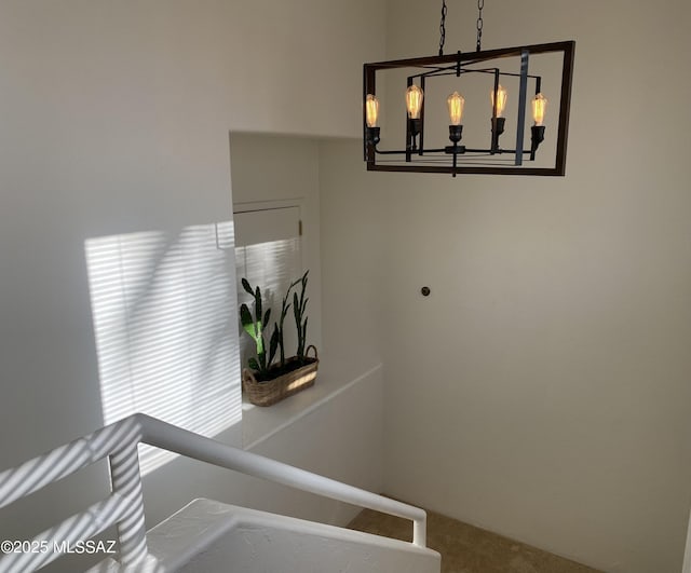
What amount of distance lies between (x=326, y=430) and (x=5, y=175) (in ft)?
7.53

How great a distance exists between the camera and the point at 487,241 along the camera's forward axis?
10.9 ft

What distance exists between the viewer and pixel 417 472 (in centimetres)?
390

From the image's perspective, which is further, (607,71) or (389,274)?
(389,274)

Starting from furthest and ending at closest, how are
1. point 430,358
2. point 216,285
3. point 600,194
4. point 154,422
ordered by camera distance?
point 430,358 > point 600,194 > point 216,285 > point 154,422

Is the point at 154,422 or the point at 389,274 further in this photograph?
the point at 389,274

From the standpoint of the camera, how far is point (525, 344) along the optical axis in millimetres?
3322

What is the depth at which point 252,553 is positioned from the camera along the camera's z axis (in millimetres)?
1205

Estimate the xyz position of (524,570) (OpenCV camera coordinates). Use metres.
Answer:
(1.09, 1.73, 3.36)

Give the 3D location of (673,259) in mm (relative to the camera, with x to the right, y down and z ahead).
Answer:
(1683, -139, 2834)

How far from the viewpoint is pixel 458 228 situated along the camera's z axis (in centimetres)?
340

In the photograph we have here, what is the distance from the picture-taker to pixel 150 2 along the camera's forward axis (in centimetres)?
199

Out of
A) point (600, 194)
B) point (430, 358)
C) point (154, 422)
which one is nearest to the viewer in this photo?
point (154, 422)

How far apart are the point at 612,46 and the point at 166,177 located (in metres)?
2.31

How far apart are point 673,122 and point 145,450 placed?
2.88 meters

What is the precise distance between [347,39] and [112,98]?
65.2 inches

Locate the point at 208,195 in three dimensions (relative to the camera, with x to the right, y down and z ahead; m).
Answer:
(-0.59, -0.39, 2.37)

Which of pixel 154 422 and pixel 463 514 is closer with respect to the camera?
pixel 154 422

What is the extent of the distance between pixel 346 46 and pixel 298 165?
0.84 metres

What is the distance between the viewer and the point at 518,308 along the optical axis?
3.29 m

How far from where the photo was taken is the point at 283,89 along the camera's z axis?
2684mm

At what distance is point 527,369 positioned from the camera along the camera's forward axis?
11.0 ft

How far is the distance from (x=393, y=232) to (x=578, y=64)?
143cm
